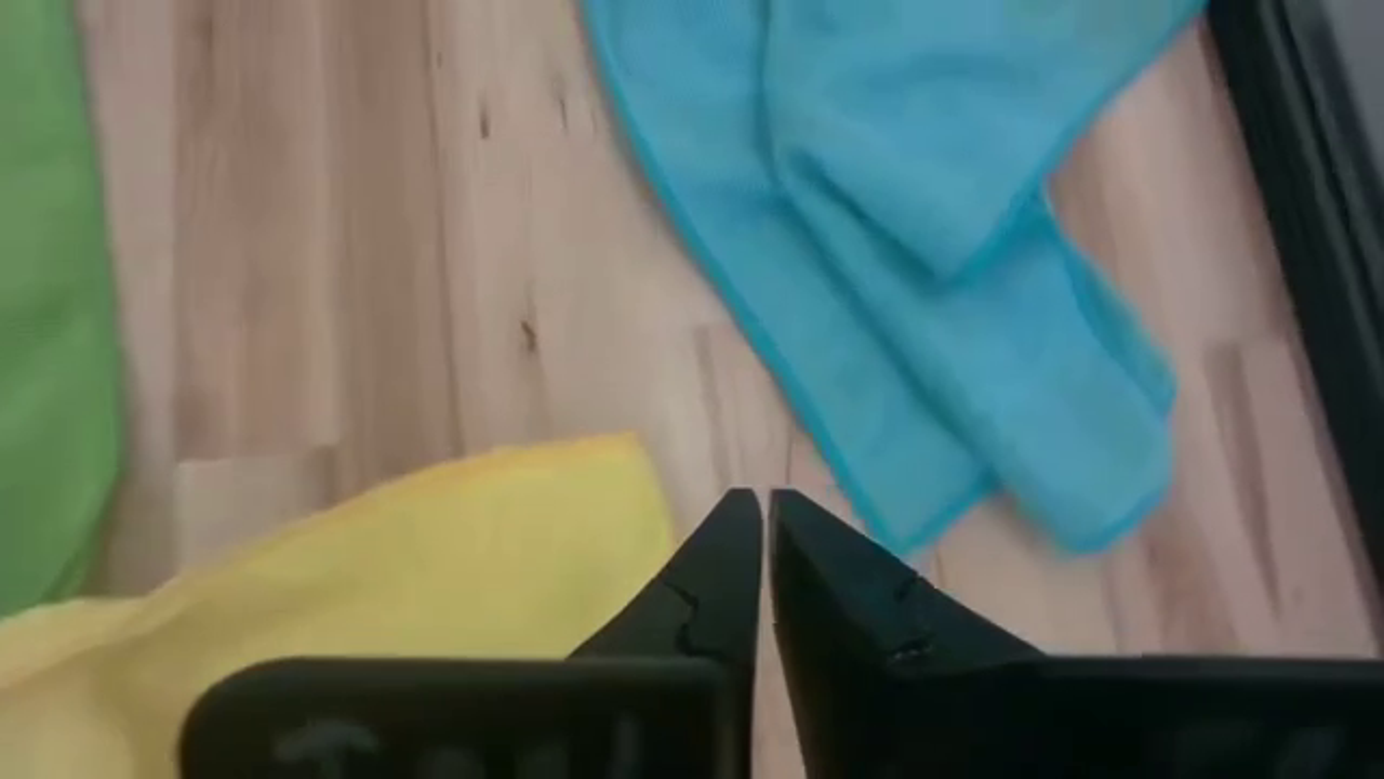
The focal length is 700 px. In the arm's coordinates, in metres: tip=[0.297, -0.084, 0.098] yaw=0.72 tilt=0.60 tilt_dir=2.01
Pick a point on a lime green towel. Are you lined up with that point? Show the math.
Lime green towel: at (59, 360)
Going straight down, the gripper lands at: (666, 527)
Error right in the picture ≈ -0.174 m
Error up in the picture ≈ 0.045 m
Picture right, in the arm's axes = (cos(yaw), sin(yaw)) = (cos(0.72), sin(0.72)) = (0.752, 0.659)
Picture up, in the arm's axes = (-sin(yaw), cos(yaw)) = (-0.659, 0.752)
Move = error right × picture right + error up × picture up = -0.174 × (0.752, 0.659) + 0.045 × (-0.659, 0.752) = (-0.161, -0.081) m
New position = tip + move = (0.297, -0.084) + (-0.161, -0.081) = (0.136, -0.165) m
Length of the move = √((-0.161)² + (-0.081)²) = 0.180 m
Lined up (within 0.02 m)? 0.180 ≥ 0.02, so no
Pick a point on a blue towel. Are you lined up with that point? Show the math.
Blue towel: at (853, 128)
Going straight down, the gripper lands at: (666, 527)
Error right in the picture ≈ 0.057 m
Error up in the picture ≈ 0.131 m
Picture right, in the arm's axes = (cos(yaw), sin(yaw)) = (cos(0.72), sin(0.72)) = (0.752, 0.659)
Picture up, in the arm's axes = (-sin(yaw), cos(yaw)) = (-0.659, 0.752)
Move = error right × picture right + error up × picture up = 0.057 × (0.752, 0.659) + 0.131 × (-0.659, 0.752) = (-0.043, 0.136) m
New position = tip + move = (0.297, -0.084) + (-0.043, 0.136) = (0.254, 0.052) m
Length of the move = √((-0.043)² + 0.136²) = 0.143 m
Lined up (within 0.02 m)? 0.143 ≥ 0.02, so no
